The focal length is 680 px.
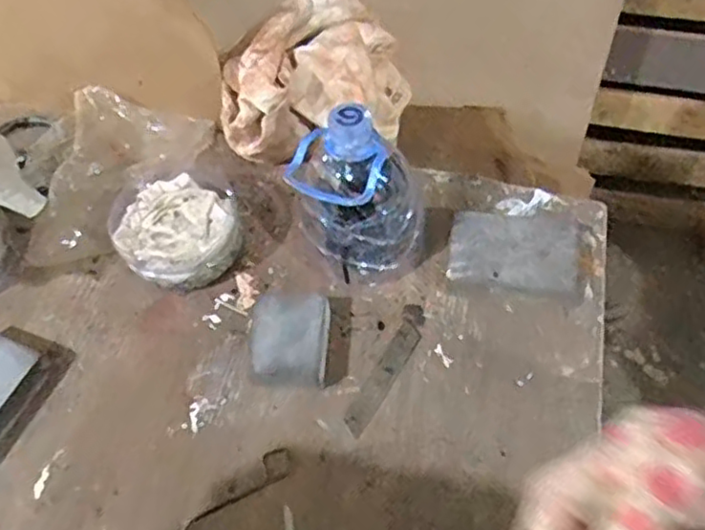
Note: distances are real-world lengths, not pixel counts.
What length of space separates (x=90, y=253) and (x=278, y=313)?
0.19 m

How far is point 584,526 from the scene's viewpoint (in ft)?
0.80

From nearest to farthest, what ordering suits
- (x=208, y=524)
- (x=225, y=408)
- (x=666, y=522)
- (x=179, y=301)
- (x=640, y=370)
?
(x=666, y=522), (x=208, y=524), (x=225, y=408), (x=179, y=301), (x=640, y=370)

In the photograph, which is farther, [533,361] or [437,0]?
[437,0]

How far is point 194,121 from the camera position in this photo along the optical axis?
0.67 metres

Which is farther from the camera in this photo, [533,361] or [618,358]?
[618,358]

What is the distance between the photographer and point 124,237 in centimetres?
55.8

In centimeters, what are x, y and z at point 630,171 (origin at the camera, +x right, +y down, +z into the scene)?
(66.1, -22.1, 162.3)

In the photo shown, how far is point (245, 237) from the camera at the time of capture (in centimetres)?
59.6

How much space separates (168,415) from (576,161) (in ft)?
4.35

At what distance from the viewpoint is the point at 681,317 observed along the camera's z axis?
1.53m

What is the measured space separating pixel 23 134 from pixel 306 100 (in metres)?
0.29

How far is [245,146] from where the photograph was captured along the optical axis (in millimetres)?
609

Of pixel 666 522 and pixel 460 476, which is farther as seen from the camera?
pixel 460 476

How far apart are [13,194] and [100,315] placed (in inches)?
4.56

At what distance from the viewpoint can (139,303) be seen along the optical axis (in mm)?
565

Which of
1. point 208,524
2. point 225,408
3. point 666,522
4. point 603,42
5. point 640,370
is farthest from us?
point 640,370

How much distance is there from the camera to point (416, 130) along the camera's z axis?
843 millimetres

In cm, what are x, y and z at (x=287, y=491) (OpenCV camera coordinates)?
(-4.5, 15.6, 47.1)

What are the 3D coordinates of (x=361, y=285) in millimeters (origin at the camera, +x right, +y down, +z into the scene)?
(7, 17, 560)

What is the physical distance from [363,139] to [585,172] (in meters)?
1.26

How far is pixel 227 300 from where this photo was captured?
0.56 metres

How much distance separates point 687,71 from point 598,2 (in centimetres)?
30.0
